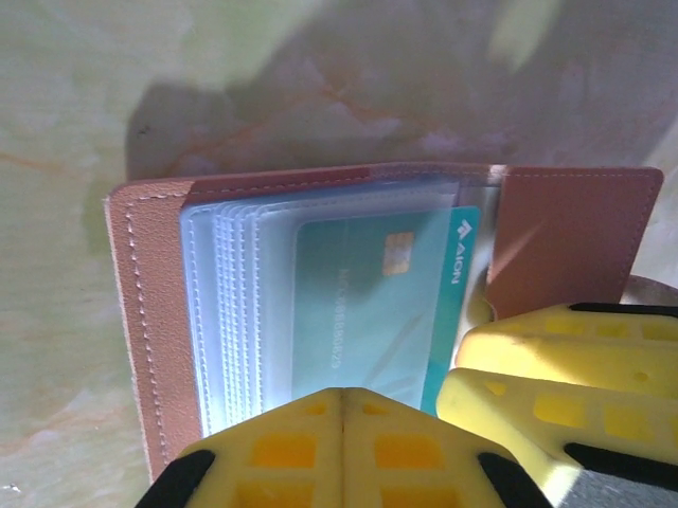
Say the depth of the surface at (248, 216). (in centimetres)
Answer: 8.2
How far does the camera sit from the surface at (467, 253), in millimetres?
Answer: 115
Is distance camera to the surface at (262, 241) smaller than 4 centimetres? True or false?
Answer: false
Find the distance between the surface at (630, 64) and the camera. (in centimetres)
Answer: 15.2
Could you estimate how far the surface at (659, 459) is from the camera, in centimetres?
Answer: 7.3
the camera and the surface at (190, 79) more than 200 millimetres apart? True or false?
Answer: false
